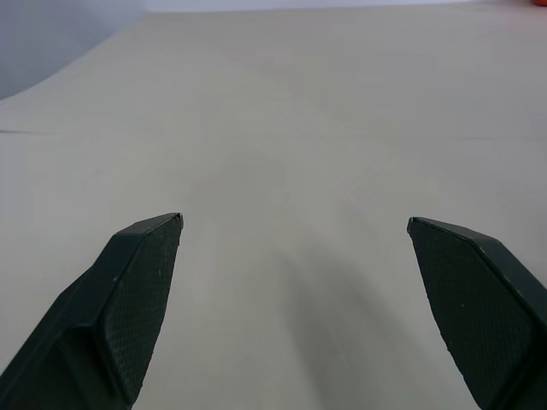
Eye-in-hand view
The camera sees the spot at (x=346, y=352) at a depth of 0.125 m.
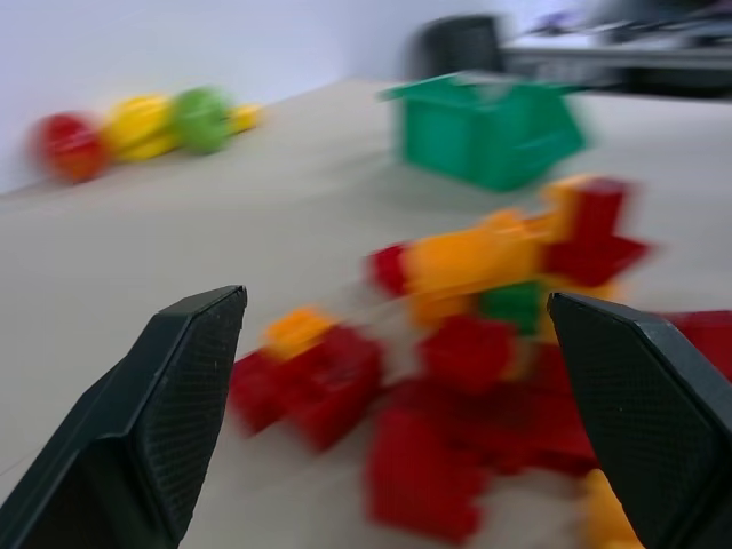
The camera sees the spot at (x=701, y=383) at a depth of 0.062 m.
